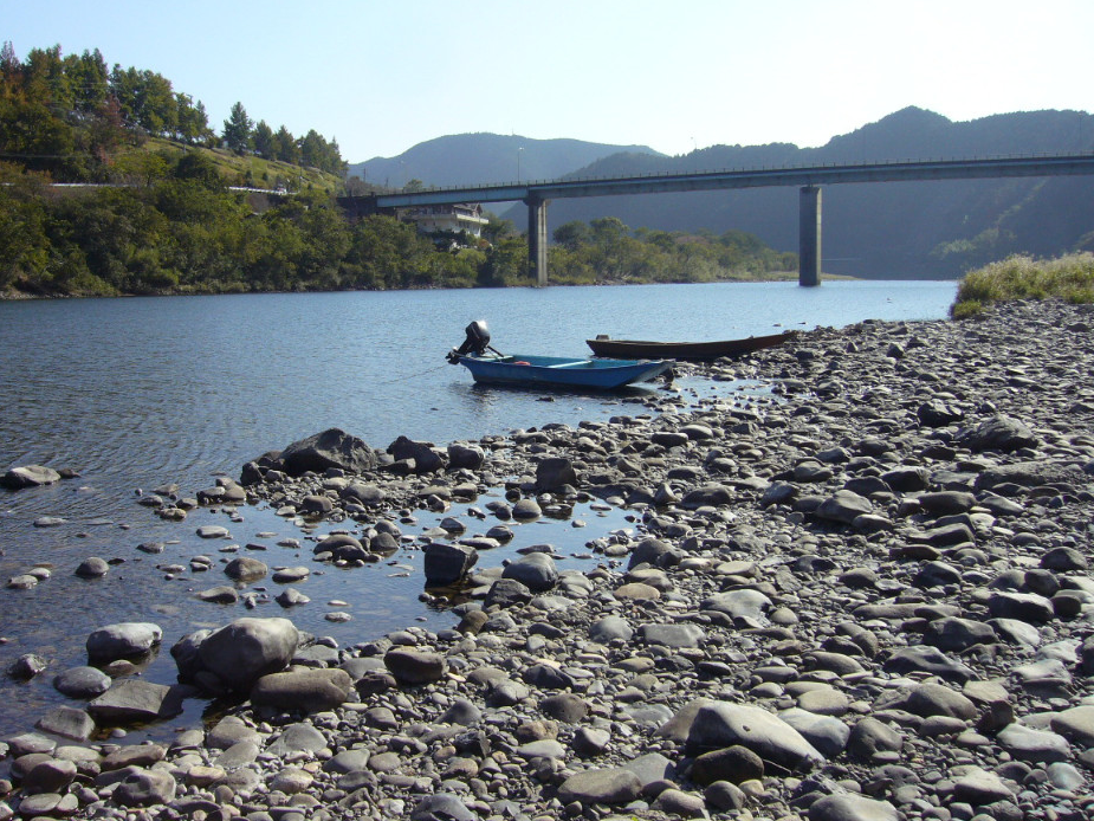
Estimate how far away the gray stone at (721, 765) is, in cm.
445.7
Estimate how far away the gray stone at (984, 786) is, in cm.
409.4
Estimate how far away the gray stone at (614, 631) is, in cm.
674.2
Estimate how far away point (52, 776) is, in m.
5.01
